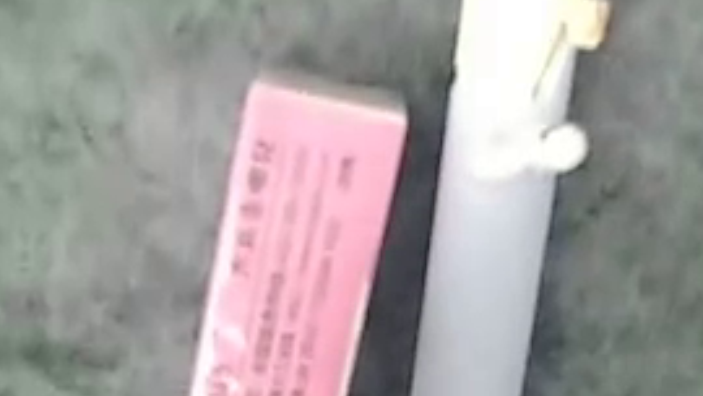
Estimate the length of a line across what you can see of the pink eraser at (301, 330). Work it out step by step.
True size ≈ 1.6 cm
Edges: (203, 312), (356, 341)
Apparent size = √((356 - 203)² + (341 - 312)²) = 156 px
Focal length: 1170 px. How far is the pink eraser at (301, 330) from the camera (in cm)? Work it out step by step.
Distance from the camera = focal length × true size / apparent size = 1170 × 1.6 / 156 = 12.0 cm
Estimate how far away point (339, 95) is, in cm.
11.9
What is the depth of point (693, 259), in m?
0.131
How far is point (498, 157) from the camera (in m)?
0.122
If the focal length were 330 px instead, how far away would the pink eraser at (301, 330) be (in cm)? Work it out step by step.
Distance from the camera = focal length × true size / apparent size = 330 × 1.6 / 156 = 3.4 cm
